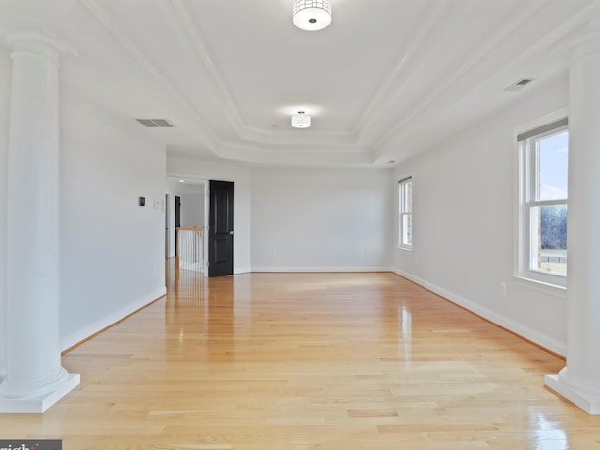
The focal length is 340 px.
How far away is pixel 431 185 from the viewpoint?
5888 millimetres

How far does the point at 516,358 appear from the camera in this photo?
296 centimetres

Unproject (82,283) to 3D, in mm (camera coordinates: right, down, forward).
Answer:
(-2204, 599, 3400)

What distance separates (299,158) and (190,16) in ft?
15.1

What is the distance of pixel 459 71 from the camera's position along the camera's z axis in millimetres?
3344

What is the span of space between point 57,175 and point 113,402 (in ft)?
5.24

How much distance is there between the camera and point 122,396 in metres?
2.29

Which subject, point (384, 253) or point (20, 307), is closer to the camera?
point (20, 307)

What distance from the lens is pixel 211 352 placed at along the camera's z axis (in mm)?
3089

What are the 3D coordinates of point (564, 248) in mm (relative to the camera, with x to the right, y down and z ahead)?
(2510, 225, 3200)

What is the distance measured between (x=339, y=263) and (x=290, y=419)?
241 inches

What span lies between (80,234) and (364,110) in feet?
13.4

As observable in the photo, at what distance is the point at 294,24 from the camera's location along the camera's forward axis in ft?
8.55

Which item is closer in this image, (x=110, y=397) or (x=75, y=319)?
(x=110, y=397)

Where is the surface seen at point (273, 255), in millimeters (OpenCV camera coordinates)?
(-644, 729, 8020)

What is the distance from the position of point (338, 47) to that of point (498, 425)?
327 cm

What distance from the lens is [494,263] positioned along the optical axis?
4056 mm

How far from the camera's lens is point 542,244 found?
3.47m

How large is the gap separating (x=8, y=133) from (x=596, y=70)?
13.4 feet

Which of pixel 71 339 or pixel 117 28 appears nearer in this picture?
pixel 117 28

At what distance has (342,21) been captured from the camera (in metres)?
2.81

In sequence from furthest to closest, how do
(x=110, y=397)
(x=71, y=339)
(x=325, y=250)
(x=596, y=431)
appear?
1. (x=325, y=250)
2. (x=71, y=339)
3. (x=110, y=397)
4. (x=596, y=431)

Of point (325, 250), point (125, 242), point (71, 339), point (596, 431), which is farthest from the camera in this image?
point (325, 250)
